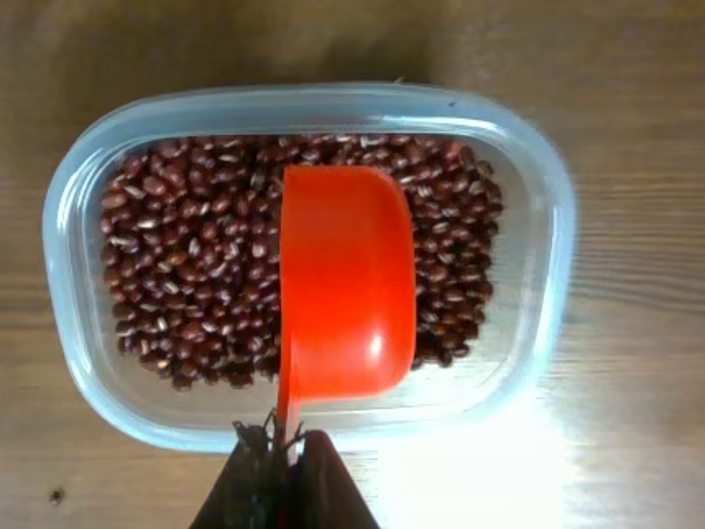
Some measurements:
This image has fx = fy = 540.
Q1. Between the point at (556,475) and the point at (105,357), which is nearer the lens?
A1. the point at (105,357)

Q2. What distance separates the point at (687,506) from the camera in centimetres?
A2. approx. 32.3 cm

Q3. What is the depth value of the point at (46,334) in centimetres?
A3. approx. 23.4 cm

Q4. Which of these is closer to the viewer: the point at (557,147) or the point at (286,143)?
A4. the point at (286,143)

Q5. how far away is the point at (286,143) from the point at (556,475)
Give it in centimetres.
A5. approx. 24.0 cm

